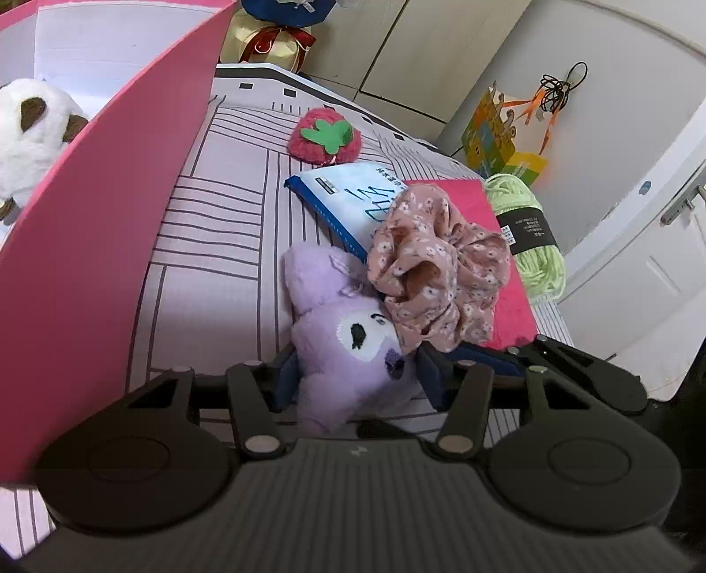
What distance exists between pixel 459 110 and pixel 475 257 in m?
1.03

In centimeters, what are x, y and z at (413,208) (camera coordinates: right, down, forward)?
(2.8, -3.2, 16.1)

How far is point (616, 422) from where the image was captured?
53 millimetres

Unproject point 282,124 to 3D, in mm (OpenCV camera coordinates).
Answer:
(-73, -144, 295)

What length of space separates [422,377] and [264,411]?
72 mm

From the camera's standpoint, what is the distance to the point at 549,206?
2.134ft

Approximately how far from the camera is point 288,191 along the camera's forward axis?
239mm

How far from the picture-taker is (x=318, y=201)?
0.21 meters

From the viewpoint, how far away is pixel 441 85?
90.7 cm

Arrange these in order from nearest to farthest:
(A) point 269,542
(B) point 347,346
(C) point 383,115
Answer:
(A) point 269,542 → (B) point 347,346 → (C) point 383,115

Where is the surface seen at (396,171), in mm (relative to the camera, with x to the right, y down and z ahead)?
(40, -101, 320)

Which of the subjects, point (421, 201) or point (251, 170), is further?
point (251, 170)

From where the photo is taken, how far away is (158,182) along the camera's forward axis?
13.8cm

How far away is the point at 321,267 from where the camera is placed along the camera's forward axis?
0.560ft

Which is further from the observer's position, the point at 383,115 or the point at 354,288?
the point at 383,115

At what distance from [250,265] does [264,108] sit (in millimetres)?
202

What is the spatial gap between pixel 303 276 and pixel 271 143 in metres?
0.16

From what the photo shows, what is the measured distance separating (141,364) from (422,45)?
100.6 centimetres

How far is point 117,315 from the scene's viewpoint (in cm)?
10.2

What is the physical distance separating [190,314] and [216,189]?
97mm

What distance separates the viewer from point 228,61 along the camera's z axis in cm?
57.3

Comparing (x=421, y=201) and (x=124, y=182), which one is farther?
(x=421, y=201)

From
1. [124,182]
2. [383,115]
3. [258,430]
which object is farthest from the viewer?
[383,115]
